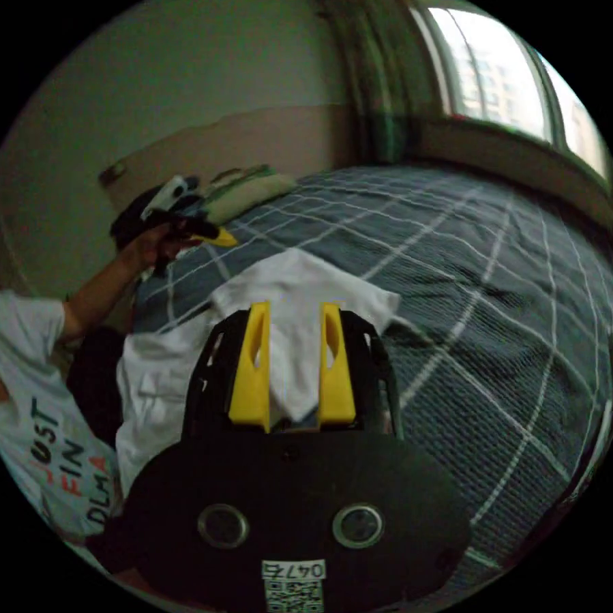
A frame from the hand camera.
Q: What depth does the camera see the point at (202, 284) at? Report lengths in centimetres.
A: 55 centimetres
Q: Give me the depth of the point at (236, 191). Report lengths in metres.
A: 0.95 metres
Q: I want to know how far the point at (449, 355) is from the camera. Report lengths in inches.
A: 11 inches
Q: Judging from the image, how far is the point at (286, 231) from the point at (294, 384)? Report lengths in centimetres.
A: 58 centimetres
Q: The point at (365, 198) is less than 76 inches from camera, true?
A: yes
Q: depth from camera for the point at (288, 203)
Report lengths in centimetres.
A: 97 centimetres
